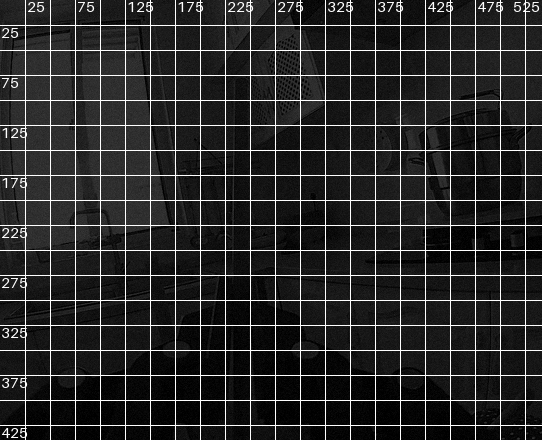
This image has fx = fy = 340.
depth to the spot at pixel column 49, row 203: 142 cm
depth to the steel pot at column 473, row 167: 72 cm
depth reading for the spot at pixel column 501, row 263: 54 cm
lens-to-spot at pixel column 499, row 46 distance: 82 cm
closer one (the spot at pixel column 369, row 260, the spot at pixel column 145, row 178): the spot at pixel column 369, row 260
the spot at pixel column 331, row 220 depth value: 183 cm
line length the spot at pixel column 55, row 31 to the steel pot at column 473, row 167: 213 cm
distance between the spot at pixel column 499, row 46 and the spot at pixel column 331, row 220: 124 cm
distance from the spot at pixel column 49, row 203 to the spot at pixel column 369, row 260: 147 cm
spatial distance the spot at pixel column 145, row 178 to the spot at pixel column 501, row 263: 163 cm
